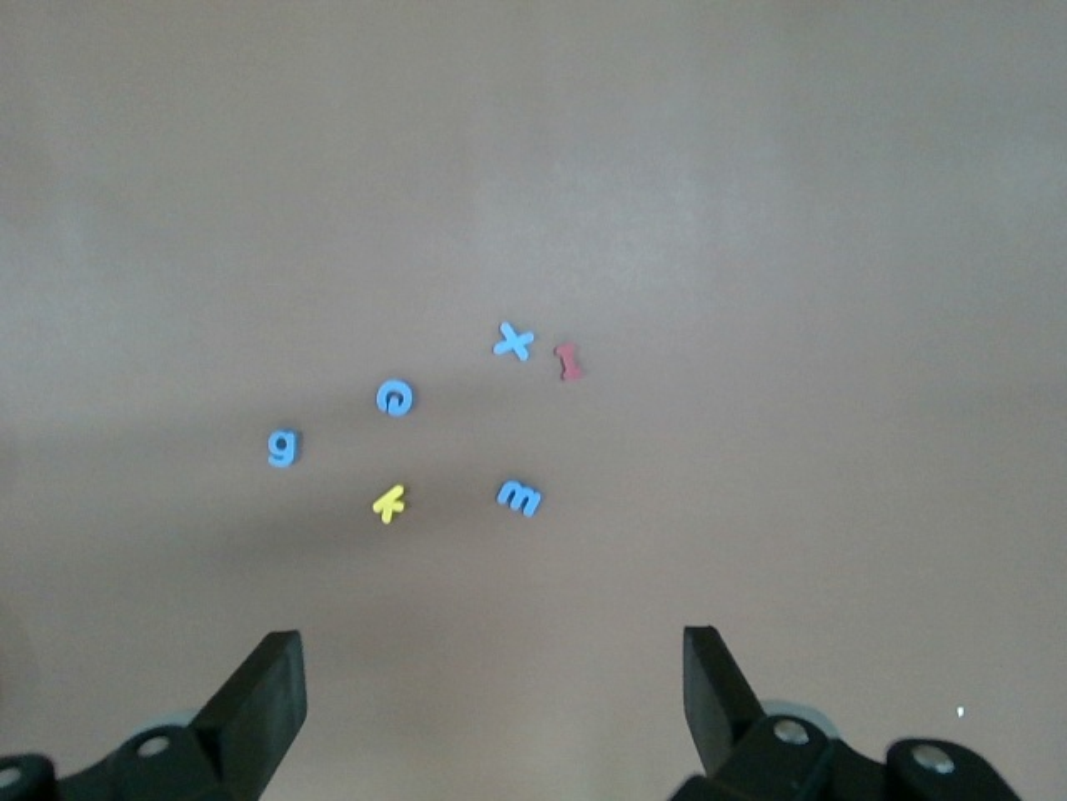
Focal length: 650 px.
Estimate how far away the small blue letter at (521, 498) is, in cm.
61.7
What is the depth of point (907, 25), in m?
0.55
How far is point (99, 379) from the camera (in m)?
0.57
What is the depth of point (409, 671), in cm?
62.2
